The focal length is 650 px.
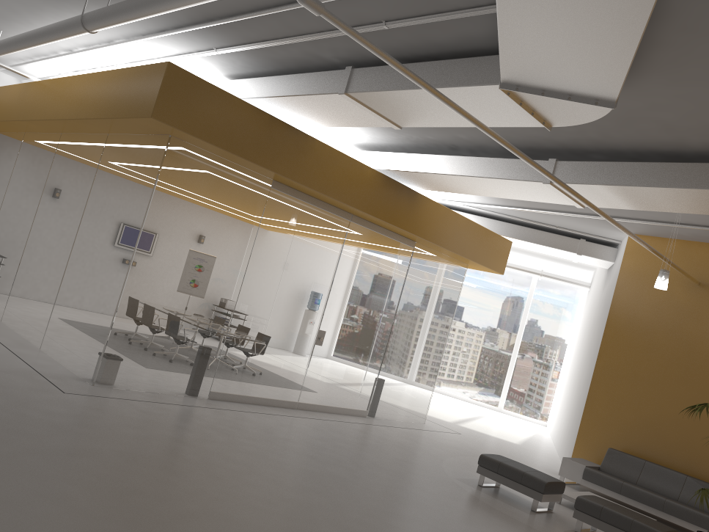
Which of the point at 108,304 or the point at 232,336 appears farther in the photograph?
the point at 232,336

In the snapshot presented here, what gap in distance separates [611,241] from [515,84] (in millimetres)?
8192

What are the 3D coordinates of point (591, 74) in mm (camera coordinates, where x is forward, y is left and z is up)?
(5141, -1878, 1517)

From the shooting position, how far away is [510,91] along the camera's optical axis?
5.93m

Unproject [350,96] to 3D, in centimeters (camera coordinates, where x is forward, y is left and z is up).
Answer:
(736, 4, 192)

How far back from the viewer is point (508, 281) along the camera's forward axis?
20.2m

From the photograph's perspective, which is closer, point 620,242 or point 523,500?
point 523,500

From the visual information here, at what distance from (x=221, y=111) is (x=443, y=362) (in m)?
13.9

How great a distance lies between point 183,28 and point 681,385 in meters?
9.28

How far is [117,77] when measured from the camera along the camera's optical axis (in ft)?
27.9

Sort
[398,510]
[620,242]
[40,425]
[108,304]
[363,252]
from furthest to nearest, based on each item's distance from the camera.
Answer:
[620,242]
[363,252]
[108,304]
[398,510]
[40,425]

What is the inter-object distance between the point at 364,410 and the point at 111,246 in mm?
5324

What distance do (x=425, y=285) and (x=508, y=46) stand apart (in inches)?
295

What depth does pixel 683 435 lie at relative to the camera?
10.5 meters

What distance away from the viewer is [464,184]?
967 centimetres

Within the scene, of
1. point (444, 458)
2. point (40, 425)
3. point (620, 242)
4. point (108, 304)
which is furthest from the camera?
point (620, 242)

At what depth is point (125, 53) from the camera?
31.6ft

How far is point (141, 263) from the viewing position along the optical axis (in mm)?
8262

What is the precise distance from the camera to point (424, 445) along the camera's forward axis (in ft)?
34.4

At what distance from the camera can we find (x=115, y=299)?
8.18 meters

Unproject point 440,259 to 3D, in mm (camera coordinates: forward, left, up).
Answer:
(12438, -1642, 127)

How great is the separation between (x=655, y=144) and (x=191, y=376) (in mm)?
6569
